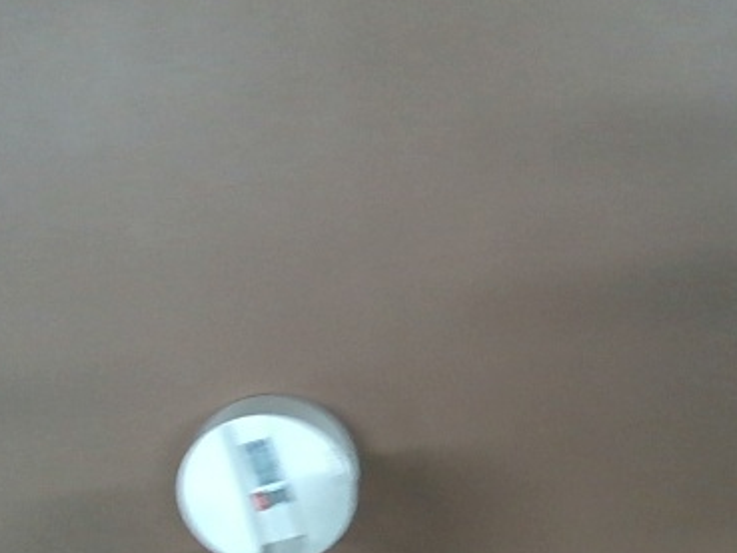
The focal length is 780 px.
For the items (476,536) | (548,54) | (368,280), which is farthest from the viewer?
(476,536)

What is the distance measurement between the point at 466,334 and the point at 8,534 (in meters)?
0.37

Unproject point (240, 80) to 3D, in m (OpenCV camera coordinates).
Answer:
(-0.077, -0.119, 0.498)

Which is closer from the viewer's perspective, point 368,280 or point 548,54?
point 548,54

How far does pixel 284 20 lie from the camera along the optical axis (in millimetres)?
489

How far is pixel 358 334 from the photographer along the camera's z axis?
20.89 inches

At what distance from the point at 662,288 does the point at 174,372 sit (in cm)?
33.9

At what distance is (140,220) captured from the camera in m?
0.52

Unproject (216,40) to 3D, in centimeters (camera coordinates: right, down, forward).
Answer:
(-9.1, -14.1, 49.3)

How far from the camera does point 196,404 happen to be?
545 millimetres

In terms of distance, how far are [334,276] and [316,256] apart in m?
0.02

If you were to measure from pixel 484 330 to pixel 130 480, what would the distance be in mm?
275

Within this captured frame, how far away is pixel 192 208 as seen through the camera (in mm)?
516

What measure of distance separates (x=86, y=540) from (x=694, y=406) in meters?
0.46

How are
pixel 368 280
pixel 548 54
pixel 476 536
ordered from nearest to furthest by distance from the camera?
pixel 548 54
pixel 368 280
pixel 476 536

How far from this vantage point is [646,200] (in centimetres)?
50.5

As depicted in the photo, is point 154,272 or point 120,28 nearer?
point 120,28

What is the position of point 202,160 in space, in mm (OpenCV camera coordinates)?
(-104, -72, 509)

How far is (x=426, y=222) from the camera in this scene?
1.681 ft

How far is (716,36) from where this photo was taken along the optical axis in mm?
481

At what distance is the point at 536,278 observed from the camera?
518 mm

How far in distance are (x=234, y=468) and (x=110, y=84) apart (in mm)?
255

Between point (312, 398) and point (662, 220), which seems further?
point (312, 398)
